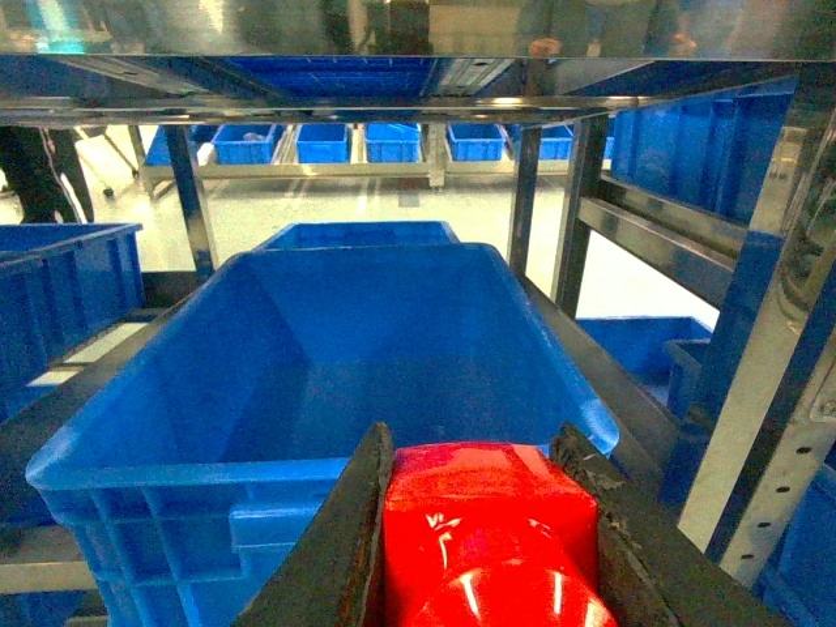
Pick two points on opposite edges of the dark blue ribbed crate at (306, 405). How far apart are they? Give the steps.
True size: about 38.1 cm
Endpoints: (54, 518), (534, 304)
Size in the image = sqrt((534 - 54)^2 + (518 - 304)^2) = 526 px
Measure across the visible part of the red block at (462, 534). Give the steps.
True size: about 3.1 cm
Endpoints: (383, 534), (596, 534)
Size in the image = 596 - 383 = 213 px
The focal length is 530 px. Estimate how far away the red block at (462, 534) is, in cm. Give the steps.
Distance = focal length * true size / size in the image = 530 * 3.1 / 213 = 7.7 cm
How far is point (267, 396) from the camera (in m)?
0.64
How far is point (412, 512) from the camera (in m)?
0.07
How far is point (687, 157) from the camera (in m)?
0.80
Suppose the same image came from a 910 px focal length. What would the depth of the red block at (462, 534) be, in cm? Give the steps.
Distance = focal length * true size / size in the image = 910 * 3.1 / 213 = 13.2 cm
